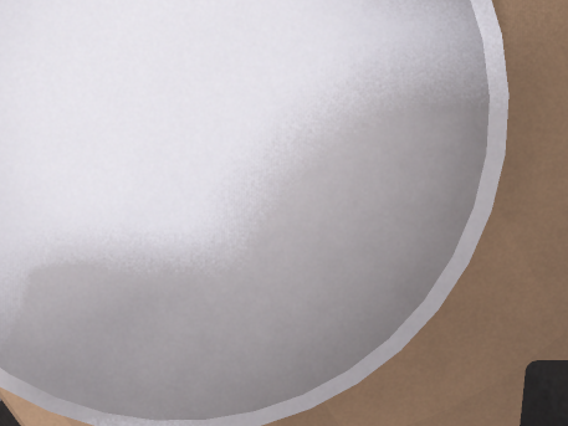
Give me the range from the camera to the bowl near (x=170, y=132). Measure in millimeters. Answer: 147 millimeters.
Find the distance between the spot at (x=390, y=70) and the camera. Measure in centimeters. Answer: 14.0 centimeters.
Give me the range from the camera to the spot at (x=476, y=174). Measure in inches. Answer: 5.1 inches.
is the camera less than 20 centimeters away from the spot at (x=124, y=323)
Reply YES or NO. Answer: YES.
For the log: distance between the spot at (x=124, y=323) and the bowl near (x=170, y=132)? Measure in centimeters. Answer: 3.8 centimeters.
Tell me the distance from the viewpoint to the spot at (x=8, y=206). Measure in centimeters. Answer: 14.4 centimeters.
